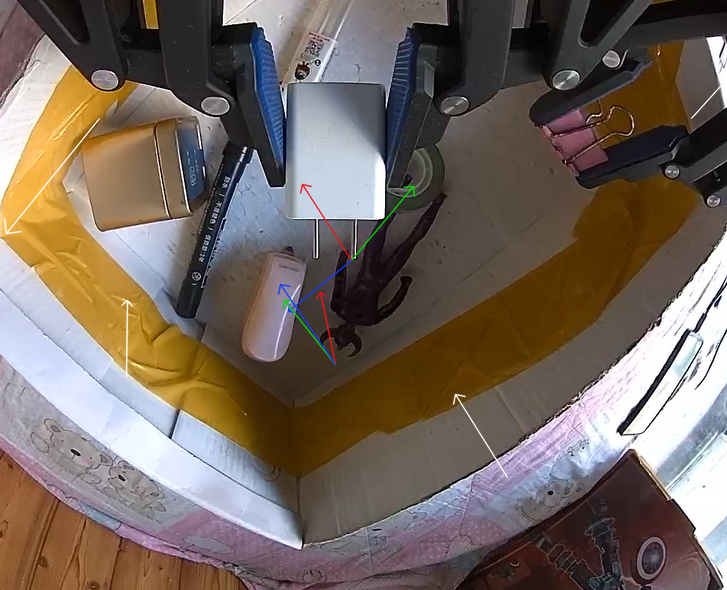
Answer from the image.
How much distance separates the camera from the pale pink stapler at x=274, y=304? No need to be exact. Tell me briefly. 20 cm or so.
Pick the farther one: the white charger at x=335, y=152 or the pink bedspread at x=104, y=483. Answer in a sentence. The pink bedspread is further away.
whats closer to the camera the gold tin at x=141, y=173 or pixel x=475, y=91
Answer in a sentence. It's pixel x=475, y=91.
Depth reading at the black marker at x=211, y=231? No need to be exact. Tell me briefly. Somewhere near 20 cm.
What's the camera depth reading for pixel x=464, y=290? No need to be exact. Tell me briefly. Roughly 24 cm.
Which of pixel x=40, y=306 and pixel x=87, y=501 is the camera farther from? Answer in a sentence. Pixel x=87, y=501 lies farther out.
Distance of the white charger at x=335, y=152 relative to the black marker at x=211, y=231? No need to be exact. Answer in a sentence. It comes to 12 cm.
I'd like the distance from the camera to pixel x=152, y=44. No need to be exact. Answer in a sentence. That's 6 cm.
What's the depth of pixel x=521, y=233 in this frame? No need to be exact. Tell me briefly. 24 cm from the camera.
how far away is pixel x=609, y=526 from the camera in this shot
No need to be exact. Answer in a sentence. The depth is 39 cm.
